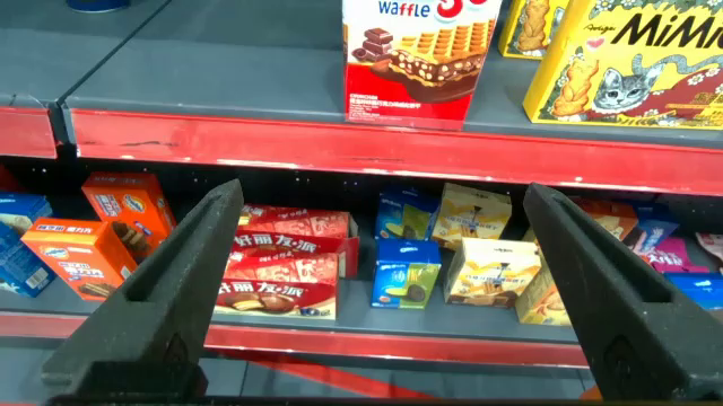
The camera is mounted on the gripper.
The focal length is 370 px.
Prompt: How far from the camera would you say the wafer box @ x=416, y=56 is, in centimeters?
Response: 25.8 cm.

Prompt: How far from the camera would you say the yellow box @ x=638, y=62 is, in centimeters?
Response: 27.7 cm.

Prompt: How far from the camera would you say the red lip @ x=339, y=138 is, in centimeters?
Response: 30.0 cm.

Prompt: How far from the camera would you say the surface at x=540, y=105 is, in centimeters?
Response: 30.5 cm.

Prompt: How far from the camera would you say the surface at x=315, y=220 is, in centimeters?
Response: 59.8 cm.

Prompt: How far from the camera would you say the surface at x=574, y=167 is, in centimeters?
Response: 31.8 cm.

